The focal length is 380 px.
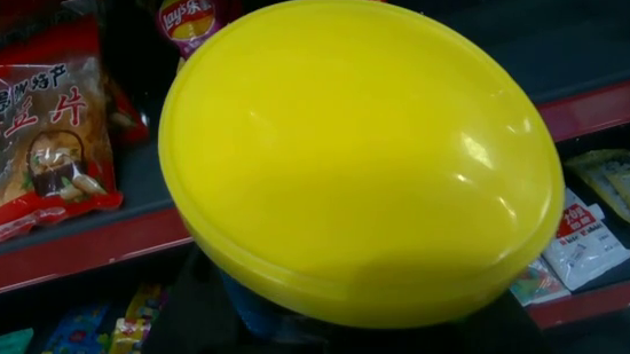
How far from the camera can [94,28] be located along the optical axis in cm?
47.2

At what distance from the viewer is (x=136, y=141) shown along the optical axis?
0.507m

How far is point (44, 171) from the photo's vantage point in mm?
390

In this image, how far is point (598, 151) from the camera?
2.730ft

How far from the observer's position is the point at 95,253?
375 mm

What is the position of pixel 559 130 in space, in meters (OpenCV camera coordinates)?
(0.240, -0.046, 0.374)

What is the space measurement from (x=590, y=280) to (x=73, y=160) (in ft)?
2.619

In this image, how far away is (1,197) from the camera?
1.270ft

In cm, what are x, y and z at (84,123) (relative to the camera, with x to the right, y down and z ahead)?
(-26.6, -6.2, 41.7)

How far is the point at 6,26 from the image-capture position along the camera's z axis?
482 millimetres

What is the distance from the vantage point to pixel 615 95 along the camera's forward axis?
0.370 m

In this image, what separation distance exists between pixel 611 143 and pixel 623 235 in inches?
9.26

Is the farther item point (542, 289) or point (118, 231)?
point (542, 289)

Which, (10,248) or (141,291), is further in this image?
(141,291)

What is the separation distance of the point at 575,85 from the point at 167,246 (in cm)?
43.8

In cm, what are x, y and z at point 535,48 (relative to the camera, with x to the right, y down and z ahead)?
(26.5, -15.4, 46.0)

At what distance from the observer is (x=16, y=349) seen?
0.812 m

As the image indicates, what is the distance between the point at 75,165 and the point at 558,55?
553mm

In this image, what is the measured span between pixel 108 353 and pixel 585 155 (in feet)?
3.611

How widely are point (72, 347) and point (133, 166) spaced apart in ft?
1.924

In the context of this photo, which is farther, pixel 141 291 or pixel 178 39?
pixel 141 291
